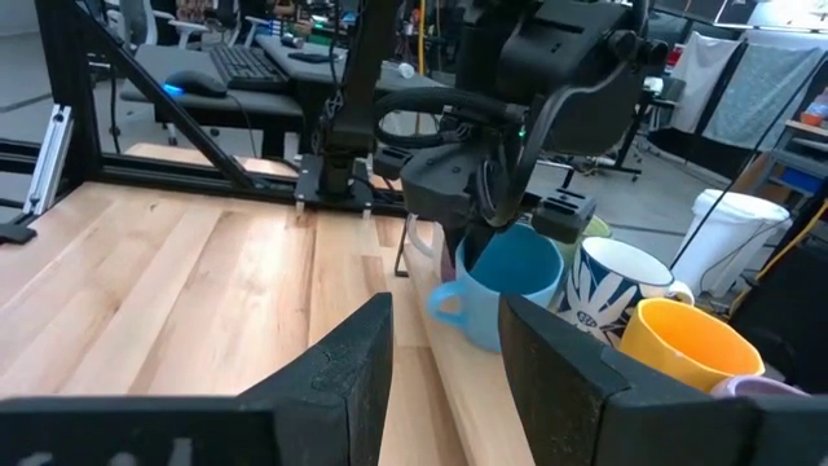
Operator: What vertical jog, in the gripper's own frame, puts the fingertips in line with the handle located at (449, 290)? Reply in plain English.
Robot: For the arm to point straight at the handle located at (449, 290), its up/down shift in the end effector's frame is 132 mm down.
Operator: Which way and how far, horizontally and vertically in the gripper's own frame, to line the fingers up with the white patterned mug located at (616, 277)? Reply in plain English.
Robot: Aligning the claw with the white patterned mug located at (616, 277) in gripper coordinates takes 168 mm to the right and 107 mm down.
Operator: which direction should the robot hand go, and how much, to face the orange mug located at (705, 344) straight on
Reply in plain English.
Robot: The offset is 234 mm to the right and 151 mm down.
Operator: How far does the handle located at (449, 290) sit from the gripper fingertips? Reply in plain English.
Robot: The fingertips are 292 mm from the handle located at (449, 290).
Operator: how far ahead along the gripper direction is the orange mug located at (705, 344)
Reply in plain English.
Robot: 199 mm.
